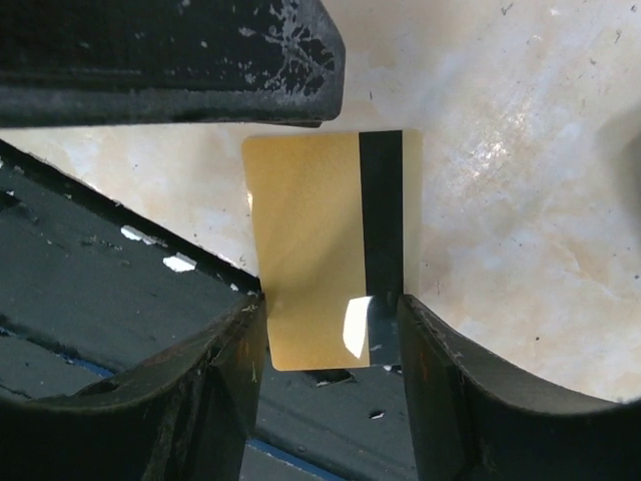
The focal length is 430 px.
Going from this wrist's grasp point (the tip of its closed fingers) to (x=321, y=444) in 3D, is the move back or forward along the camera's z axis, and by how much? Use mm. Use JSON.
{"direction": "forward", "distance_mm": 29}

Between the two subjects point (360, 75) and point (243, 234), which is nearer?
point (360, 75)

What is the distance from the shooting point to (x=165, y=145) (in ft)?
0.440

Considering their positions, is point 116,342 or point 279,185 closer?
point 279,185

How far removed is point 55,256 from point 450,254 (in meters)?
0.134

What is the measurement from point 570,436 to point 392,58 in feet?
0.337

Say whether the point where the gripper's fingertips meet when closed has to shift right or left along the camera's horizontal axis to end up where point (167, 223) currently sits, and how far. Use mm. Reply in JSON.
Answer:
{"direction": "left", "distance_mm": 53}

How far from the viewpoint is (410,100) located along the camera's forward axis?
12.2 centimetres

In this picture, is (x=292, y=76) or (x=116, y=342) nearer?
(x=292, y=76)

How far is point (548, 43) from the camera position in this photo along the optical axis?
0.368 feet

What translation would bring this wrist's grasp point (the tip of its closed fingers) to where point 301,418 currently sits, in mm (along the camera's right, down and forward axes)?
(-10, 50, 24)

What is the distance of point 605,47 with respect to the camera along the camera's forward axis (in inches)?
4.38

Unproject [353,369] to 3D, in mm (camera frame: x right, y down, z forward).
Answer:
(12, 48, 162)

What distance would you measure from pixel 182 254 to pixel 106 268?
2.8 cm

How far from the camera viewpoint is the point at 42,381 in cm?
17.0

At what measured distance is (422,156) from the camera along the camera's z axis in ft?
0.420

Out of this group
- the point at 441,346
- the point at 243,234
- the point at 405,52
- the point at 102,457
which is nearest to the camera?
the point at 102,457

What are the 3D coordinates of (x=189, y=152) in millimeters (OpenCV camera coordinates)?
(-40, -27, 134)

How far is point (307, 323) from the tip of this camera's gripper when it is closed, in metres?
0.012

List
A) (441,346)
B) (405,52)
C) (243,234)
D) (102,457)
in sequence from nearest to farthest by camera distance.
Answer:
(102,457) → (441,346) → (405,52) → (243,234)

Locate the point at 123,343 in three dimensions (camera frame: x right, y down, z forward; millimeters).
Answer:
(-73, 38, 164)

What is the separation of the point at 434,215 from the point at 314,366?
0.232ft

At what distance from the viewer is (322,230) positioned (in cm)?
13.9

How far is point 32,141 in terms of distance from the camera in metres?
0.138

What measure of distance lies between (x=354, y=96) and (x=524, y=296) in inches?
3.45

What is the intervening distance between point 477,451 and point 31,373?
0.172 m

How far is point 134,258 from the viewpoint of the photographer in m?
0.150
